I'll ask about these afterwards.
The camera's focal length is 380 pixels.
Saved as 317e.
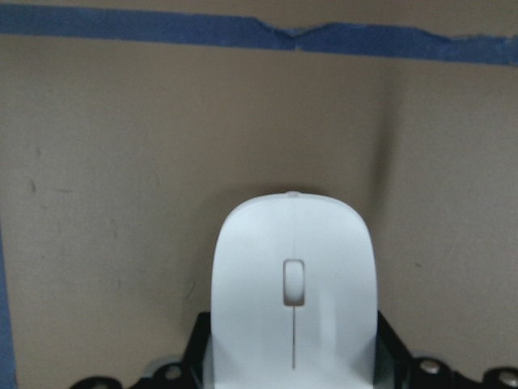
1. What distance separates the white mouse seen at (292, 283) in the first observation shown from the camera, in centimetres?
12.8 centimetres
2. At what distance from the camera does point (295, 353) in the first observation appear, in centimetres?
12.9 centimetres
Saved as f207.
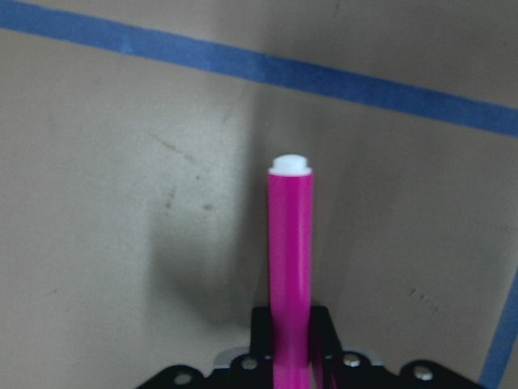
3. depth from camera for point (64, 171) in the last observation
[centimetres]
14.0 centimetres
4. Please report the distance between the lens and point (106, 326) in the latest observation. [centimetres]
15.3 centimetres
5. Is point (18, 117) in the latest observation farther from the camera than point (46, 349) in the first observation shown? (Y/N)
N
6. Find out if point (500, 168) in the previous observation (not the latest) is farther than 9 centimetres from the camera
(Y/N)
Y
